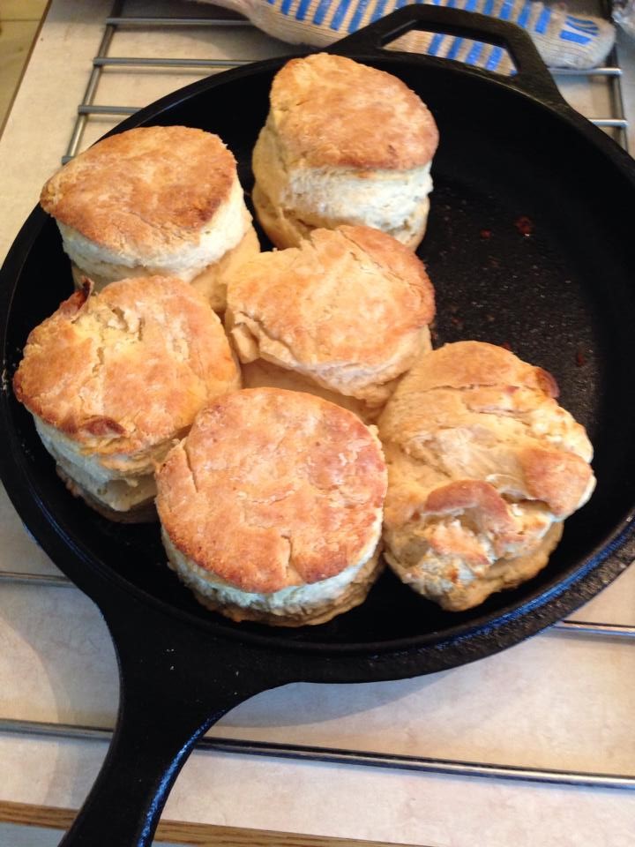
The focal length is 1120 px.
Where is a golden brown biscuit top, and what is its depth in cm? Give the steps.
Pixel: (273, 490)
Edge pixels: (157, 498), (384, 482)
Span in the image = √((384 - 157)² + (498 - 482)²) = 228 px
Real span ≈ 6.7 cm
Distance from the camera = focal length · real span / span in the image = 1120 · 6.7 / 228 = 32.9 cm
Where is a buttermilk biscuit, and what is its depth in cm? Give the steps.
Pixel: (477, 474)
Edge pixels: (461, 609), (493, 347)
Span in the image = √((493 - 461)² + (609 - 347)²) = 264 px
Real span ≈ 7.9 cm
Distance from the camera = focal length · real span / span in the image = 1120 · 7.9 / 264 = 33.5 cm
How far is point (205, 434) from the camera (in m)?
0.332
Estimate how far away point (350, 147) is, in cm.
37.1
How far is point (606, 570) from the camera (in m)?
0.336
